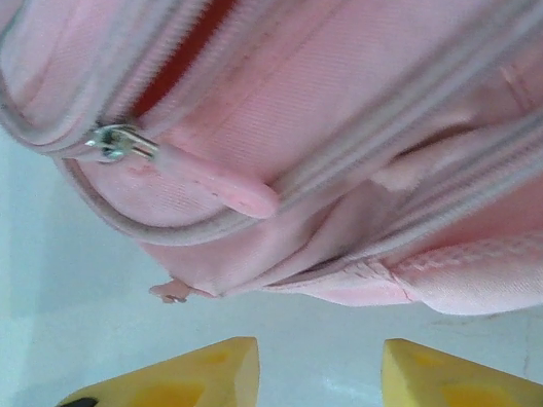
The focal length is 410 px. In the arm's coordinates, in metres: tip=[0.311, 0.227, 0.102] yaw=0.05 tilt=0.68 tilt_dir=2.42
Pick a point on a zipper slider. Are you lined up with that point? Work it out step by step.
Zipper slider: pixel (116, 143)
Spot straight below the gripper: (424, 292)
Gap right in the image ~ -0.047 m
Gap up in the image ~ 0.051 m
Image right, in the arm's axes = (cos(yaw), sin(yaw)) = (cos(0.05), sin(0.05)) = (0.999, 0.050)
Image up, in the arm's axes = (-sin(yaw), cos(yaw)) = (-0.050, 0.999)
Move = gap right * image right + gap up * image up = -0.047 * (0.999, 0.050) + 0.051 * (-0.050, 0.999) = (-0.050, 0.049) m
Target = tip + move = (0.311, 0.227) + (-0.050, 0.049) = (0.261, 0.276) m
Distance to move = sqrt((-0.050)**2 + 0.049**2) = 0.070 m
Lined up (within 0.02 m)? 0.070 >= 0.02, so no
